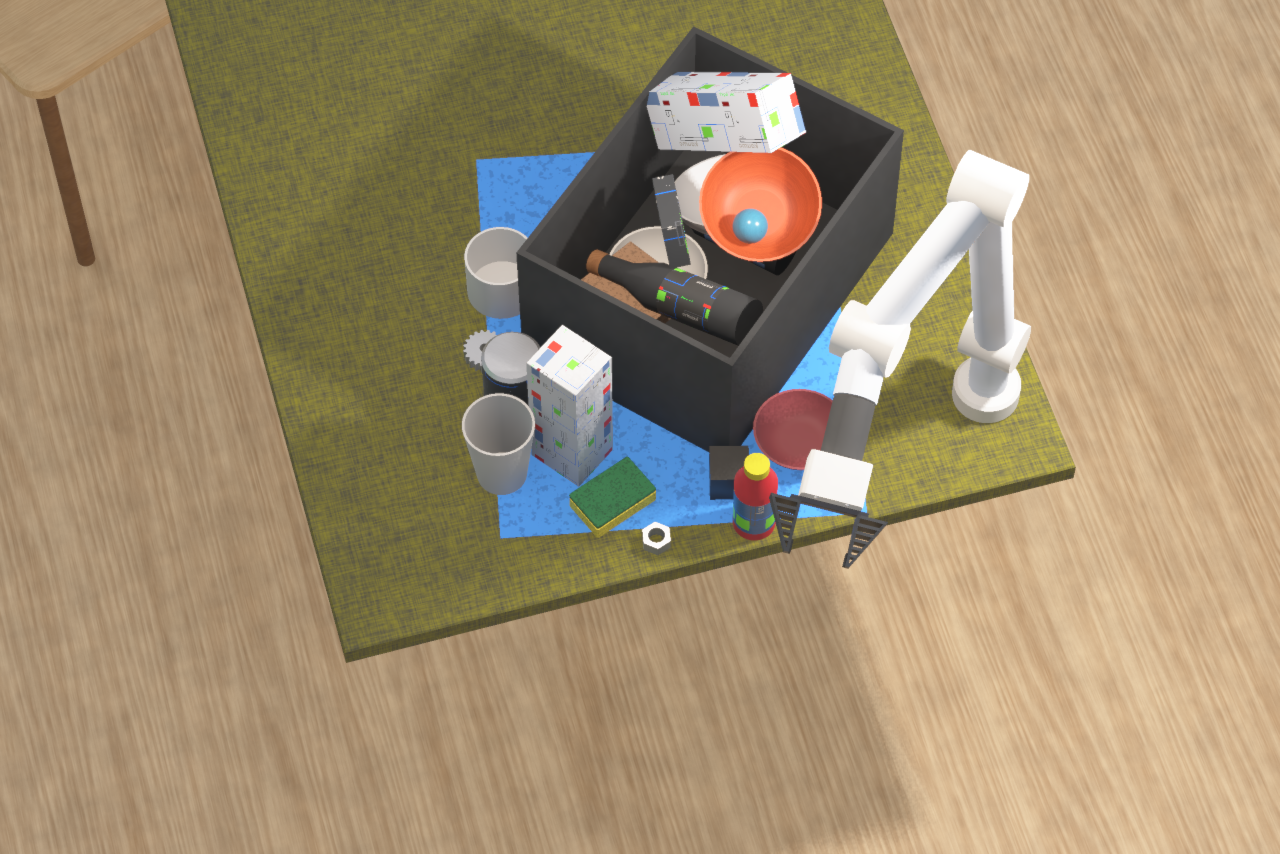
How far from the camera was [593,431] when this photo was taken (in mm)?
4051

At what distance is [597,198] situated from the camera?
4.167 m

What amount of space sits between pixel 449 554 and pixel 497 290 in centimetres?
34.7

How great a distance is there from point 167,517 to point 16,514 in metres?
0.225

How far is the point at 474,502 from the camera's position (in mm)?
4105

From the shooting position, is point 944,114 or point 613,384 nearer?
point 613,384

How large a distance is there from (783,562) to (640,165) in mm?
947

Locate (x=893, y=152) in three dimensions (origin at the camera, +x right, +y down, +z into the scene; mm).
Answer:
(308, -333, 4127)

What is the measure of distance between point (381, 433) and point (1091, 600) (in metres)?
1.298

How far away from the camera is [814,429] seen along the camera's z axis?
4152mm

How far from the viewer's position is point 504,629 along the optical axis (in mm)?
4953

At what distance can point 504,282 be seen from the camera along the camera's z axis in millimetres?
4266

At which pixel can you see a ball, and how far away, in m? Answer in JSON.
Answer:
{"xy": [750, 226], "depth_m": 4.082}

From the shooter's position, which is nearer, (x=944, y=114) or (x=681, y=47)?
(x=681, y=47)

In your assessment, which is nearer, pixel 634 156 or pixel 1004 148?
pixel 634 156

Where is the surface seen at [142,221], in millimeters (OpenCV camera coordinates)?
(-781, -322, 5332)

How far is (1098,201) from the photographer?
534.6cm

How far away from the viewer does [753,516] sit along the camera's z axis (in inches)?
158.53
